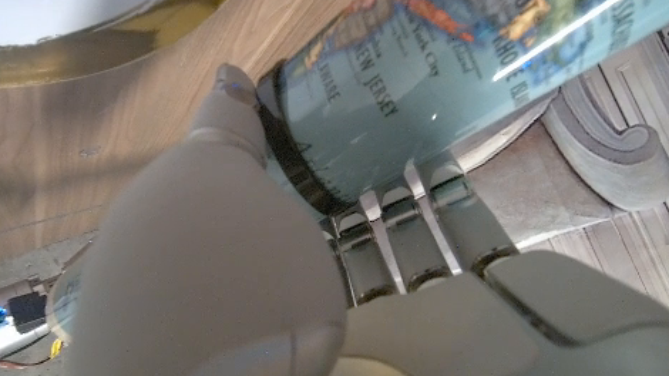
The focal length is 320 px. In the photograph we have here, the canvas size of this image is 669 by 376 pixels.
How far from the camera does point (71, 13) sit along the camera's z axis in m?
0.193

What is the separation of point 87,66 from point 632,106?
1.905ft

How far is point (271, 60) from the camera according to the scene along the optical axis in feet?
1.152

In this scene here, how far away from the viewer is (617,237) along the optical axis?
1.475ft

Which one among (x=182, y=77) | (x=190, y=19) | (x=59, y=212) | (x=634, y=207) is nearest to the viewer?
(x=190, y=19)

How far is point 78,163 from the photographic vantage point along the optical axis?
38.3 cm

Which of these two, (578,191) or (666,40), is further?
(578,191)

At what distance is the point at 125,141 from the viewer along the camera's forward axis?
0.384m

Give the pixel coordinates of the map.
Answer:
(451, 47)

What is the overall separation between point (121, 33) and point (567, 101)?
20.71 inches

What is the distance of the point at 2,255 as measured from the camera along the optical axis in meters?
0.561

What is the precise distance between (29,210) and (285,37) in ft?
1.415

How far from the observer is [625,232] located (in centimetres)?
44.1

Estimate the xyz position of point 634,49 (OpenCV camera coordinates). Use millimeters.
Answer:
(369, -156, 406)

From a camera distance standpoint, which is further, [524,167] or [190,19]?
[524,167]

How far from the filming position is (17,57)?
0.197 meters

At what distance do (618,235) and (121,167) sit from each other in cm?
71.1

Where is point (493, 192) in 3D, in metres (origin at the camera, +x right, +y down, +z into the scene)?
(0.268, 0.009, 0.538)
